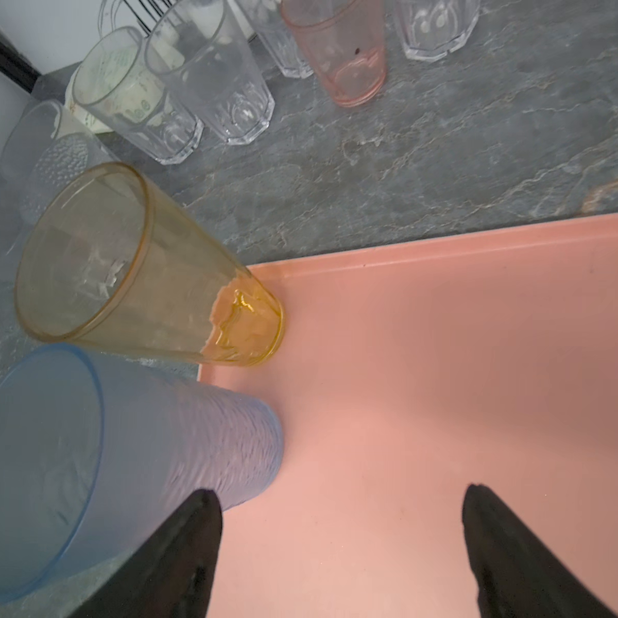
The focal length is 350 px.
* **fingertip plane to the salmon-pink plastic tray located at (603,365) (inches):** 4
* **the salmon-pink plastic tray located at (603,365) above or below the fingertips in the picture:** above
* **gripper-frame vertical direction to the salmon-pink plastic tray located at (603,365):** down
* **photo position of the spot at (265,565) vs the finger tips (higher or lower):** lower
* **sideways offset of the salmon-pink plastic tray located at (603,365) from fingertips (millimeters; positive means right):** 147
